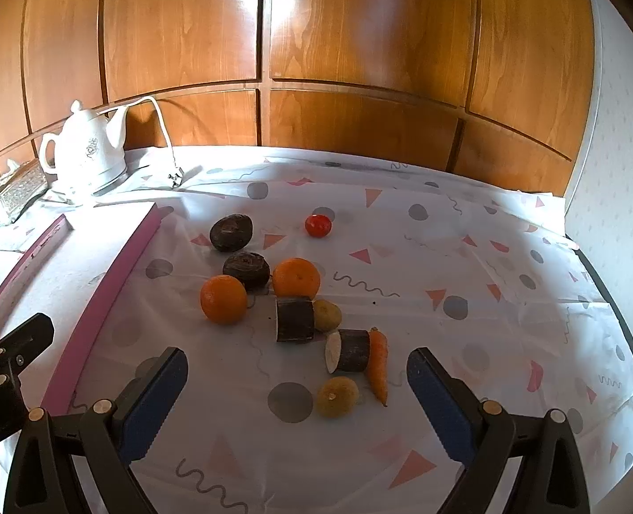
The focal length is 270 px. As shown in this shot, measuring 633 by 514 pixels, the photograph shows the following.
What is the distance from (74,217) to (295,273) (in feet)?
1.149

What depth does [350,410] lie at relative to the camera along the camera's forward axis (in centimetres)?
15.4

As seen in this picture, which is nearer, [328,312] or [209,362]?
[209,362]

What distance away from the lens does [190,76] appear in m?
0.400

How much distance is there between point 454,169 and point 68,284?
2.178ft

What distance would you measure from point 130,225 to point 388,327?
0.332 metres

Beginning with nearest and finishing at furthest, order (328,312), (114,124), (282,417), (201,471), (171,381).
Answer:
(171,381) → (201,471) → (282,417) → (328,312) → (114,124)

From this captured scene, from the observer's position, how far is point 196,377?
0.167 metres

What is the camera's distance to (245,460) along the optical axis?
0.128 m

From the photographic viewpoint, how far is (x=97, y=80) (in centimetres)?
36.7

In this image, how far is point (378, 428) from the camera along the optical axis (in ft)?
0.504

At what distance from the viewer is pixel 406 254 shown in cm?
31.3

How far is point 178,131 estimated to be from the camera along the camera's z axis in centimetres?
47.0

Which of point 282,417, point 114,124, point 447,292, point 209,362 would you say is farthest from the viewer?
point 114,124

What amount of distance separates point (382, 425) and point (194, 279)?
0.675 ft

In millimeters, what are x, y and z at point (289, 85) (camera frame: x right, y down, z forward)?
(-43, -313, 425)

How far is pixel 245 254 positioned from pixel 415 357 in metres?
0.192

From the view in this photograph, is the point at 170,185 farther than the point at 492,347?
Yes

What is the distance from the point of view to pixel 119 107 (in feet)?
1.371

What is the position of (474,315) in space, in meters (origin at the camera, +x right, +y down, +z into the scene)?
(0.163, 0.058, 0.242)

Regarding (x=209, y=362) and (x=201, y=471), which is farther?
(x=209, y=362)

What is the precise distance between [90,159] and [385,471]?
0.576m

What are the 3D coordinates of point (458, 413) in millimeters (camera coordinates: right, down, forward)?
(44, 46, 64)
